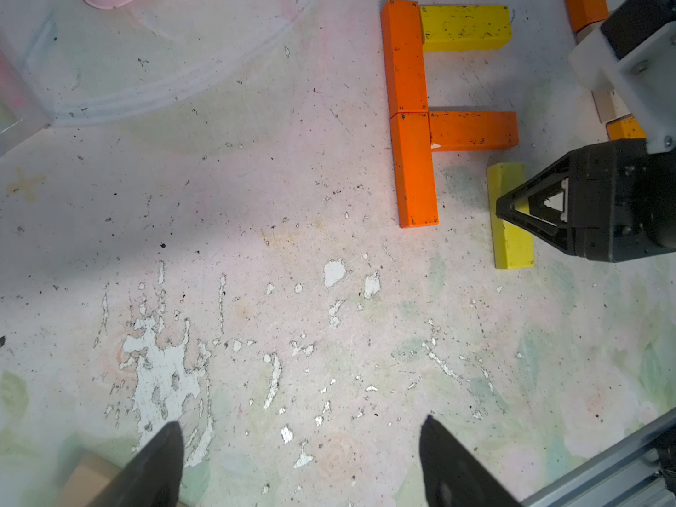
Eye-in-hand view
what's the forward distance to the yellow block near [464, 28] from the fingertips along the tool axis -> About 259 millimeters
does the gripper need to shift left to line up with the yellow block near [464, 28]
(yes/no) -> No
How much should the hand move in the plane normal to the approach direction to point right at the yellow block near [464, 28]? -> Right by 142 millimeters; up by 128 millimeters
